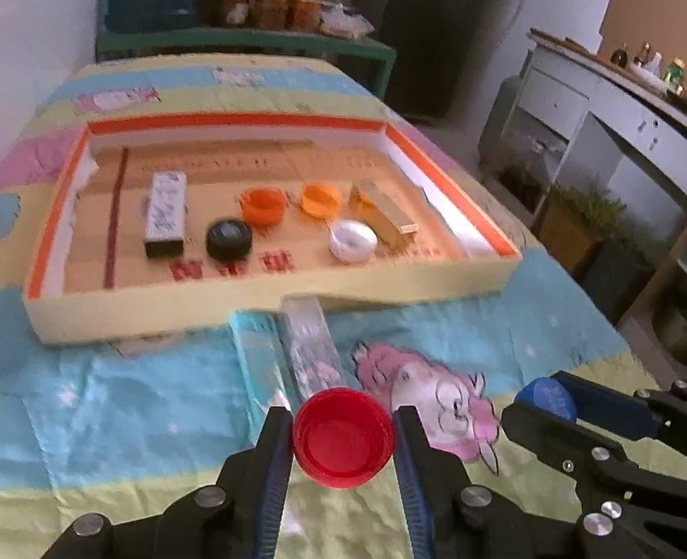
Roughly how far is the spot at pixel column 597, row 19 from the spot at pixel column 547, row 82 in the actual scene (centimeters)? No need to be exact. Write numbers in words. Seventy-five centimetres
Give me the depth of the spot at pixel column 473, row 103. [centimeters] No need to be exact. Write numbers in words. Two hundred twenty-three centimetres
If you measured straight from the spot at pixel column 254, row 317 to the spot at pixel column 473, row 103 with a ruler, what would you get (centimeters)? No need to be exact. Write numbers in words. Two hundred forty-five centimetres
How far from the spot at pixel column 575, row 298 is the spot at pixel column 630, row 122 (centimeters)? No need to be exact. Write numbers in words. One hundred six centimetres
Could you estimate how far the spot at pixel column 597, row 19 is from the camera (centimeters)? No need to be exact. Write numbers in words. One hundred thirty-nine centimetres
the depth at the spot at pixel column 254, row 317 (centimeters)? No need to be exact. Write numbers in words. Twenty centimetres
How far into the scene is the spot at pixel column 630, row 122, counting from the camera (centimeters)? No need to be exact. Write numbers in words. Ninety-five centimetres
